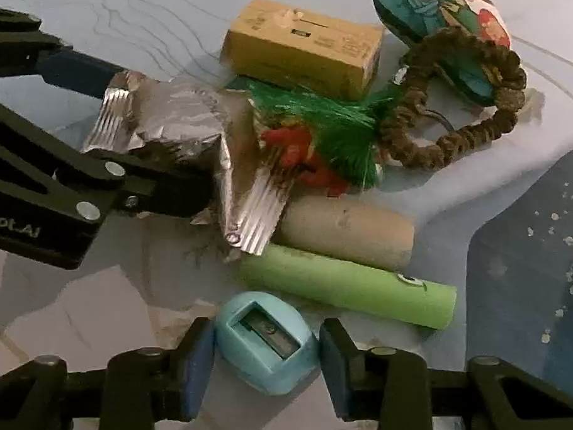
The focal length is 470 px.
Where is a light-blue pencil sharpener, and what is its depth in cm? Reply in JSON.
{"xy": [267, 352], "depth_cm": 12.6}
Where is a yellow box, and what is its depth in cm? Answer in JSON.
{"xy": [303, 46], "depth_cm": 20.4}
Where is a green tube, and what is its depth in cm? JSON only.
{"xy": [347, 289], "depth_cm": 16.6}
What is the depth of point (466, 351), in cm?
16.0
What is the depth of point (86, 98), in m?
0.242
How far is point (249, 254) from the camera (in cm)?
17.3
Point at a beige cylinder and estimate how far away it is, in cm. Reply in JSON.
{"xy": [347, 229], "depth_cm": 17.3}
